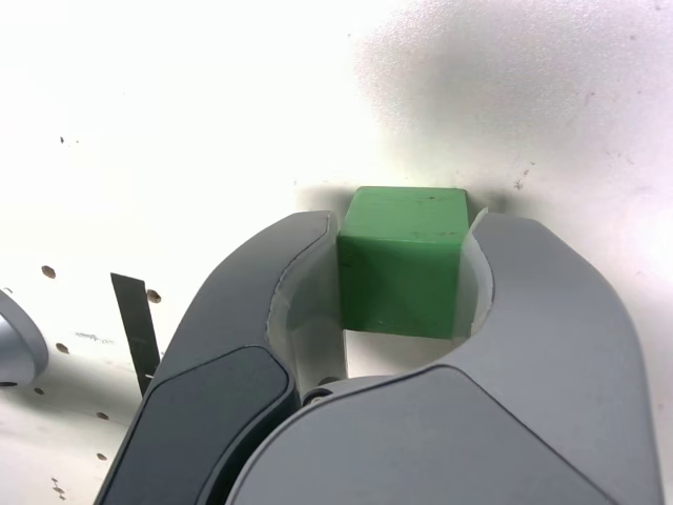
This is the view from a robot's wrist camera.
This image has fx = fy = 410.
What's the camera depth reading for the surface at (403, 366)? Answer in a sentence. The camera is 204mm from the surface at (403, 366).
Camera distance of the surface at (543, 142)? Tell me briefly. About 136mm from the camera.
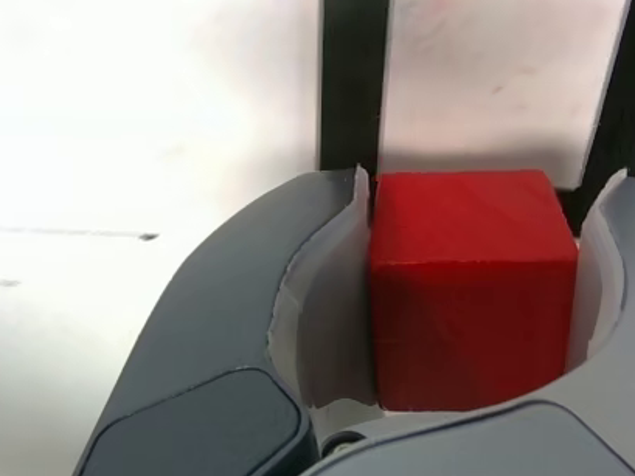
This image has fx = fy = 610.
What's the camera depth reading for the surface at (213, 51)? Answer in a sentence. The camera is 162mm from the surface at (213, 51).
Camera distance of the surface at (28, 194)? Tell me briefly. About 187mm from the camera.
